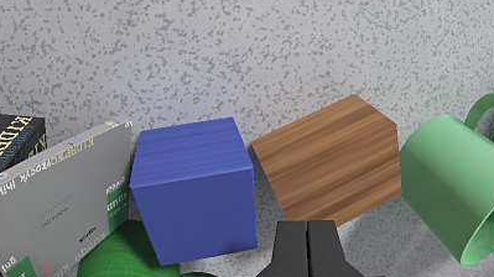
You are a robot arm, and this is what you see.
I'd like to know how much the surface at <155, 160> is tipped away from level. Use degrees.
90
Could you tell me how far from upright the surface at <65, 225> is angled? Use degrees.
34
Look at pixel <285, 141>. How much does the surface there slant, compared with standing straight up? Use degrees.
0
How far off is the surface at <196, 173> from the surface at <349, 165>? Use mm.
71
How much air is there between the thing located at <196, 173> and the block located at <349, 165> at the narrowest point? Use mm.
9
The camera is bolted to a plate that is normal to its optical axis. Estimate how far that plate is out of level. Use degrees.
30
